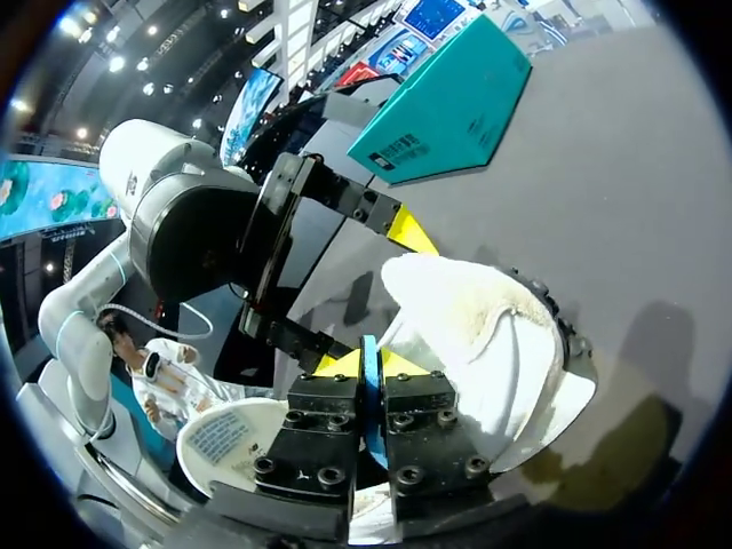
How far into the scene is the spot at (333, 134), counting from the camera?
roughly 226 centimeters

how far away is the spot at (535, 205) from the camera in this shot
roughly 18 centimeters

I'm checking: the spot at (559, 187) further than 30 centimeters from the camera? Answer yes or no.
no

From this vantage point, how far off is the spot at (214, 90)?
roughly 394 centimeters

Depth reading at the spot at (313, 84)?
roughly 523 centimeters

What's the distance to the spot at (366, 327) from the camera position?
roughly 33 centimeters

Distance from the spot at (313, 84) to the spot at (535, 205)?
roughly 724 centimeters

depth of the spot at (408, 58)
roughly 504 centimeters

